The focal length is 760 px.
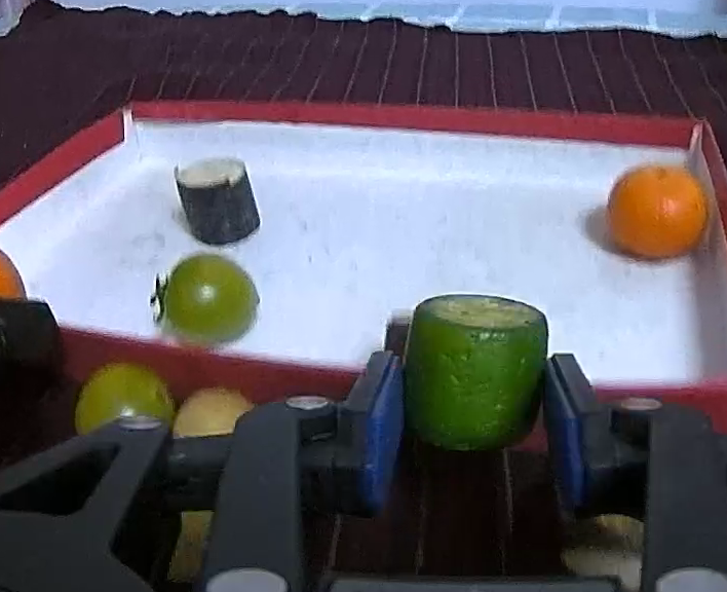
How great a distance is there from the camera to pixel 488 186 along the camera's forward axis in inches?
14.16

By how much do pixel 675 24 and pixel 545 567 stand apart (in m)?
0.57

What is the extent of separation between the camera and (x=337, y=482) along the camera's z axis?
0.330ft

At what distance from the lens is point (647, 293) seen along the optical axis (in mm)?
277

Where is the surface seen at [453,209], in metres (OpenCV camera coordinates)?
(0.041, -0.040, 0.346)

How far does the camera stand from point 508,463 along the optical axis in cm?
21.8

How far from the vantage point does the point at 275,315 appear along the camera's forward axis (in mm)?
294

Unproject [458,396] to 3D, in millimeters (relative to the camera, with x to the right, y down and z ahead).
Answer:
(17, 18, 136)

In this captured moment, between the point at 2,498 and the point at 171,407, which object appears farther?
the point at 171,407

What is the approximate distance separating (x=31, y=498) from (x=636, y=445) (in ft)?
0.25

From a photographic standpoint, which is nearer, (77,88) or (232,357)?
(232,357)

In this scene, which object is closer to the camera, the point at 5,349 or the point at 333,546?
the point at 5,349

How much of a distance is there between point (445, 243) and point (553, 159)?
7.7 centimetres

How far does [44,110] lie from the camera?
52.7cm

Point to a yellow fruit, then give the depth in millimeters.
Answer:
[213,413], 221 millimeters

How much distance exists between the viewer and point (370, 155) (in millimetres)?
382

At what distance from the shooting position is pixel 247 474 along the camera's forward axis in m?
0.08

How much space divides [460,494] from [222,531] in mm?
150

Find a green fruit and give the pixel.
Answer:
(124,400)
